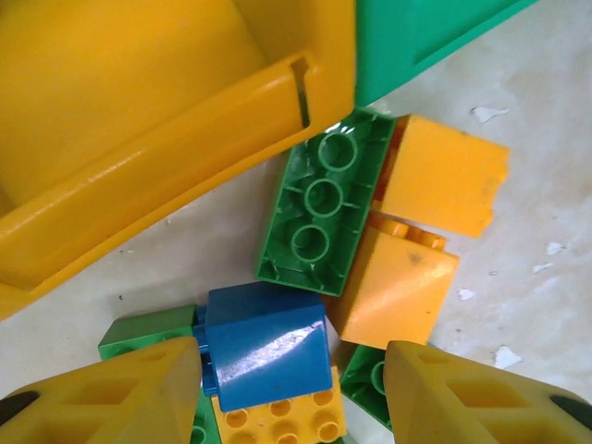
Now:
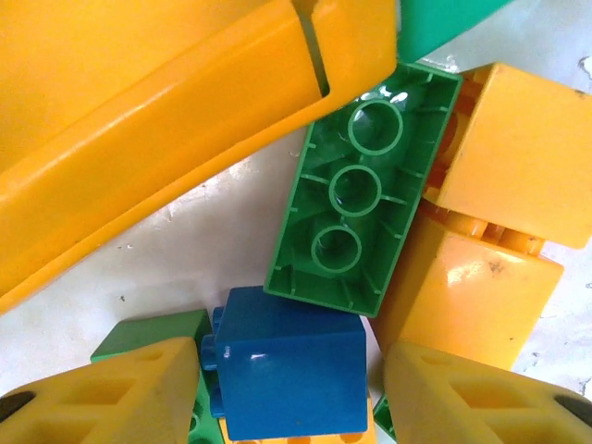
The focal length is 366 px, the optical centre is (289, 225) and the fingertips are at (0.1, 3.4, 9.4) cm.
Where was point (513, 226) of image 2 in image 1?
[426, 227]
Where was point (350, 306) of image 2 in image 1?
[321, 288]
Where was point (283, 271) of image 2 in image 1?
[267, 263]
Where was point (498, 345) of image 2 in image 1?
[419, 317]
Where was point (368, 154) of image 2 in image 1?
[333, 171]
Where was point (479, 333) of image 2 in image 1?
[407, 309]
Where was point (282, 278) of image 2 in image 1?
[268, 268]
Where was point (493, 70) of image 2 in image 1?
[409, 120]
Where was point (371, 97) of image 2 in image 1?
[333, 130]
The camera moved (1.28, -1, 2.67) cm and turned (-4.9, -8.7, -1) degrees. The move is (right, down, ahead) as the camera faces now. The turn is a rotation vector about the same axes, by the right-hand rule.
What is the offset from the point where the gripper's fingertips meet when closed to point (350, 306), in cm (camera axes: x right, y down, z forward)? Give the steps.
In image 1: (321, 288)
Lens distortion: small
Without the rotation = (321, 288) rotated by (4.9, 8.7, 1) degrees = (377, 258)
Shift in y = 258 - 306 = -48 px
Pixels from centre = 258 - 225 = 33 px
Depth = (focal length * move down - pixels from centre * move ahead) / shift = (366 * (-1) - 33 * 2.67) / (-48) = (-366 - 88.11) / (-48) = -454.11 / (-48) = 9.5 cm
Right of the camera = (x - centre x) * depth / focal length = (350 - 289) * 9.5 / 366 = 1.6 cm
Down from the camera = (y - centre y) * depth / focal length = (306 - 225) * 9.5 / 366 = 2.1 cm
Offset = (right, down, depth) - fingertips = (1.6, 2.1, 9.5) - (0.1, 3.4, 9.4) = (1.5, -1.3, 0.1) cm
Between the fingers? maybe
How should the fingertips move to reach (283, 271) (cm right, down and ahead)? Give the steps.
In image 1: (267, 263)
Lens distortion: small
Without the rotation = (267, 263) rotated by (4.9, 8.7, 1) degrees = (322, 232)
Shift in x = 322 - 283 = 39 px
Pixels from centre = 322 - 289 = 33 px
Depth = (focal length * move right - pixels from centre * move ahead) / shift = (366 * 1.28 - 33 * 2.67) / 39 = (468.48 - 88.11) / 39 = 380.37 / 39 = 9.8 cm
Right of the camera = (x - centre x) * depth / focal length = (283 - 289) * 9.8 / 366 = -0.2 cm
Down from the camera = (y - centre y) * depth / focal length = (271 - 225) * 9.8 / 366 = 1.2 cm
Offset = (right, down, depth) - fingertips = (-0.2, 1.2, 9.8) - (0.1, 3.4, 9.4) = (-0.3, -2.2, 0.4) cm
Between the fingers? no
